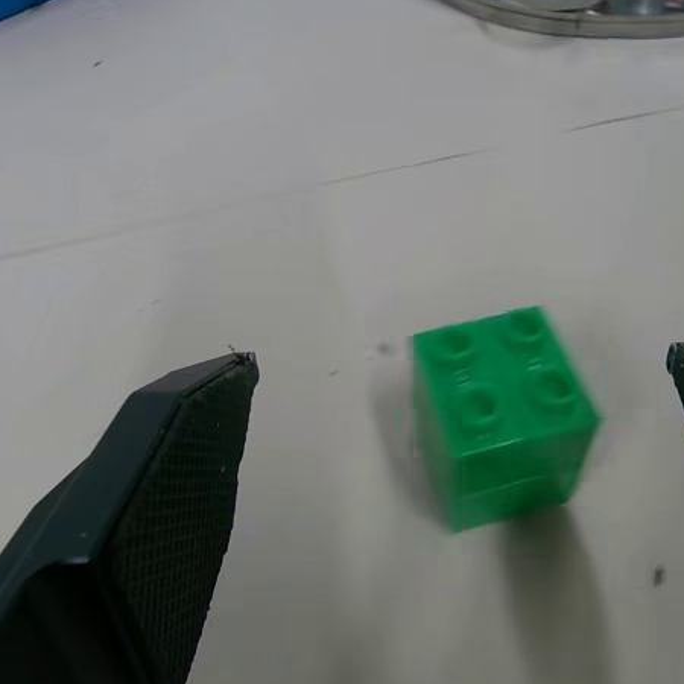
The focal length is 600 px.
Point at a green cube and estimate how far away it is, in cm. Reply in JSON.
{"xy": [502, 417], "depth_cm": 11.8}
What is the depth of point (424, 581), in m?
0.13
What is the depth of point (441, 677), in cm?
11.9
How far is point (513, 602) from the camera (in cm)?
12.7
